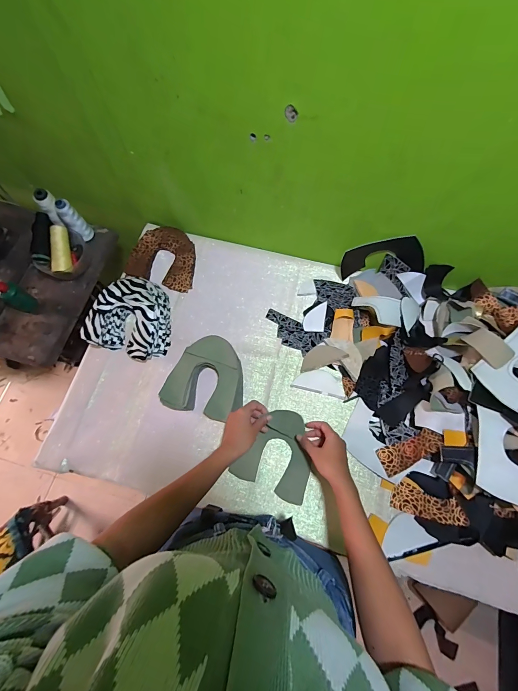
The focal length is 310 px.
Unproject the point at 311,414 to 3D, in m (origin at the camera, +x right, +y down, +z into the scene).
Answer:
(0.110, 0.145, 0.646)

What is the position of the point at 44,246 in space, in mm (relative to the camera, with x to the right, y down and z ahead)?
(-516, -237, 737)

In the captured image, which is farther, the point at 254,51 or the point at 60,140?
the point at 60,140

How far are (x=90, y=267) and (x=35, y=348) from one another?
0.233 m

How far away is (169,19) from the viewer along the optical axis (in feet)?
1.265

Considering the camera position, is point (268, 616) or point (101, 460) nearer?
point (268, 616)

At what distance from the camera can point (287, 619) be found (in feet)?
0.766

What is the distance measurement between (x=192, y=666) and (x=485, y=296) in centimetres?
79.9

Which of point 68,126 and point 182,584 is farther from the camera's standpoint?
point 68,126

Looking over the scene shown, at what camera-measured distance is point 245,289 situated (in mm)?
735

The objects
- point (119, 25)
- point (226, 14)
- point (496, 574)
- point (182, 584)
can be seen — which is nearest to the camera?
point (182, 584)

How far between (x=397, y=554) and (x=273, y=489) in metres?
0.248

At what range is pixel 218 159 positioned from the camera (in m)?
0.579

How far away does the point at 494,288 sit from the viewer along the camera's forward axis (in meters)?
0.676

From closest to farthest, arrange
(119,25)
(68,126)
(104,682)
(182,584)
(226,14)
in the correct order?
(104,682) → (182,584) → (226,14) → (119,25) → (68,126)

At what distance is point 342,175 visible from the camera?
529 mm

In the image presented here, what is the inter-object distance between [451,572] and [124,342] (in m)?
0.778

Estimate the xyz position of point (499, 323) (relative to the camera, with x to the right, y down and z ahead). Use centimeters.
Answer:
(52.4, -4.8, 66.7)

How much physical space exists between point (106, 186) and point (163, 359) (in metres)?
0.448

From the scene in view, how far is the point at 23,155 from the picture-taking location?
72.5 centimetres

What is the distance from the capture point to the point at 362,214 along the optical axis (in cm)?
58.2

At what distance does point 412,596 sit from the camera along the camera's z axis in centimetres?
114.0

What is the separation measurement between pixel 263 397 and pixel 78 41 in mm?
653
